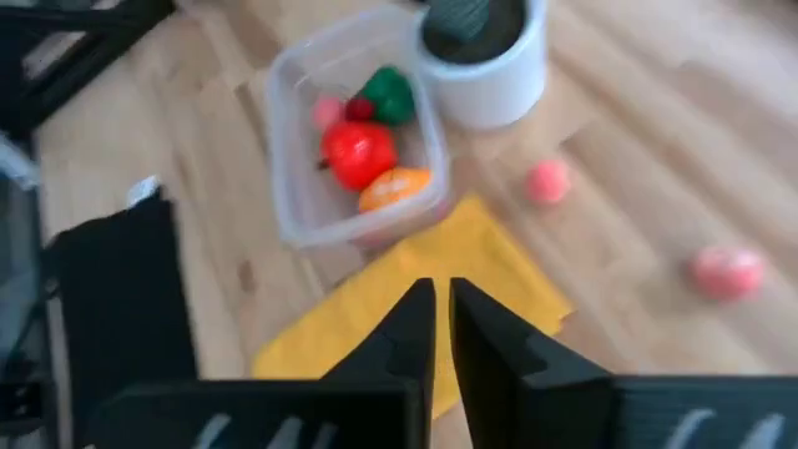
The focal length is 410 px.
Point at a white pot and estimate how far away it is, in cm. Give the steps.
Position in the image: (486, 92)
Opposite edges: (423, 76), (545, 59)
Size in pixels = sqrt((545 - 423)^2 + (76 - 59)^2) = 123 px
Real size ≈ 9.5 cm
Distance from the camera = focal length * real size / size in pixels = 410 * 9.5 / 123 = 31.7 cm
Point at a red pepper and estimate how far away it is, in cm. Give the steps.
Position in the image: (358, 154)
Opposite edges: (331, 168), (389, 129)
Size in pixels = sqrt((389 - 331)^2 + (168 - 129)^2) = 70 px
Real size ≈ 5.7 cm
Distance from the camera = focal length * real size / size in pixels = 410 * 5.7 / 70 = 33.4 cm
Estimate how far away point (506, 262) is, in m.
0.287
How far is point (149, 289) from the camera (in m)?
0.407
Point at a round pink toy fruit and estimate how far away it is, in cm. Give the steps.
Position in the image: (546, 178)
Opposite edges: (526, 182), (570, 182)
Size in pixels = 570 - 526 = 44 px
Real size ≈ 3.0 cm
Distance from the camera = focal length * real size / size in pixels = 410 * 3.0 / 44 = 28.0 cm
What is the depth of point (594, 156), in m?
0.300
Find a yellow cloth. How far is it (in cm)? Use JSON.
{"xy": [464, 248], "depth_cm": 30.1}
